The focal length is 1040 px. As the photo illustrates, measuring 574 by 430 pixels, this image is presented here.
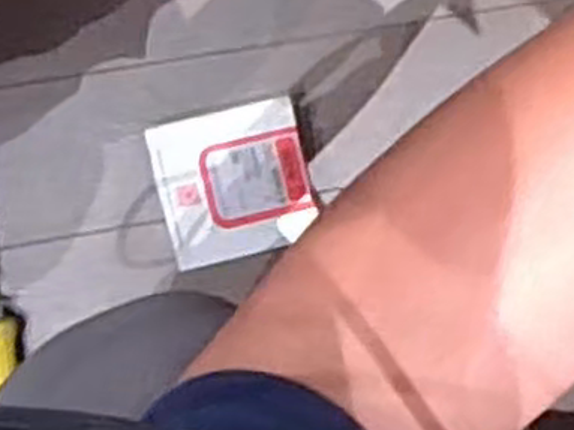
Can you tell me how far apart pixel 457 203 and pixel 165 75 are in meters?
0.44

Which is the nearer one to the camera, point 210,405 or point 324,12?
point 210,405

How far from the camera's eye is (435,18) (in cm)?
70.9

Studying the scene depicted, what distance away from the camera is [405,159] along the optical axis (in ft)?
1.10

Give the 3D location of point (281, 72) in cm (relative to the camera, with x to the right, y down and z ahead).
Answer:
(-0.4, -9.9, 72.7)

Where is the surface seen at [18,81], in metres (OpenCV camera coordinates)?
(-0.178, -0.090, 0.723)

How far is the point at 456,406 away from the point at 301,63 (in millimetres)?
430

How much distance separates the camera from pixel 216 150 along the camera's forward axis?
2.256ft

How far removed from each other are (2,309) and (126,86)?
0.554ft

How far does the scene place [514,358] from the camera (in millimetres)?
333

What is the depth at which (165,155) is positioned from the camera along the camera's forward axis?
690mm

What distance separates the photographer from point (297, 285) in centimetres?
34.1

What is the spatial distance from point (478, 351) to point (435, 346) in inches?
0.57

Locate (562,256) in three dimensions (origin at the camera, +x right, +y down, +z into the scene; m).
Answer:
(0.086, 0.014, 0.322)

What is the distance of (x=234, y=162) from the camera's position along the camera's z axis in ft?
2.27

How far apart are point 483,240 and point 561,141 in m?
0.04

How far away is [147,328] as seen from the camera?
1.340ft

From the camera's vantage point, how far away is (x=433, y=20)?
27.87 inches

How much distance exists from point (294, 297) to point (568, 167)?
0.316ft

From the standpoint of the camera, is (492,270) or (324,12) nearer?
(492,270)

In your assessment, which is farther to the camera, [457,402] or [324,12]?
[324,12]
